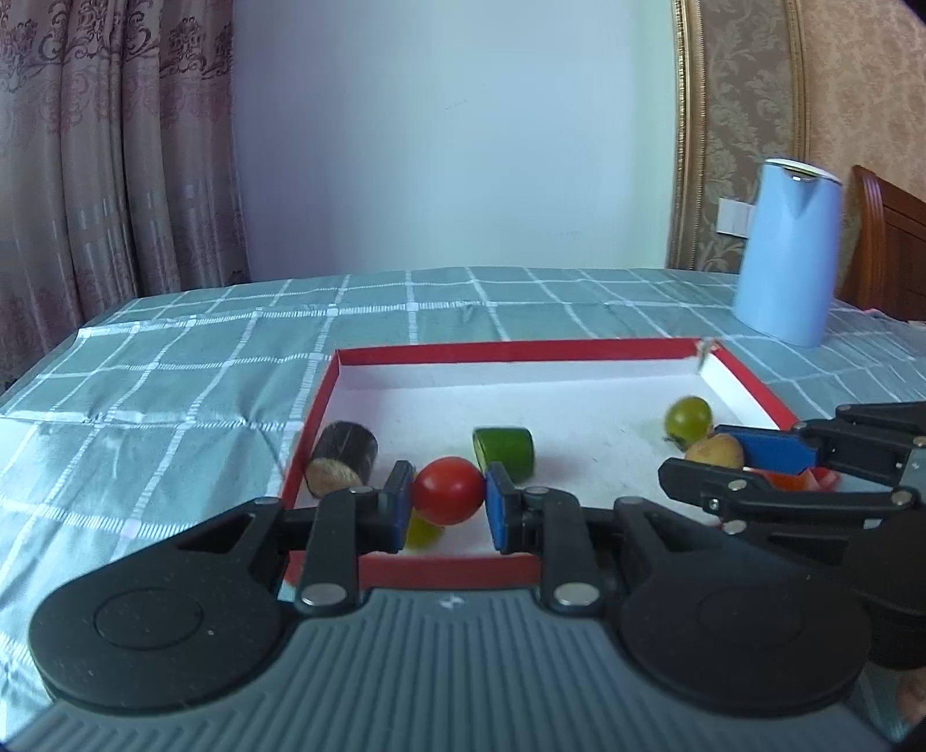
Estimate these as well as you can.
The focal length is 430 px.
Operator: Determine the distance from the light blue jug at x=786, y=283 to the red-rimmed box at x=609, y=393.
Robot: 0.33m
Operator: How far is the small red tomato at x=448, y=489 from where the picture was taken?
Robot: 0.14m
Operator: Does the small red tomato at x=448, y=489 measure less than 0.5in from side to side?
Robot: Nope
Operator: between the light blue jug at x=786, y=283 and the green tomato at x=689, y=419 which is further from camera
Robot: The light blue jug
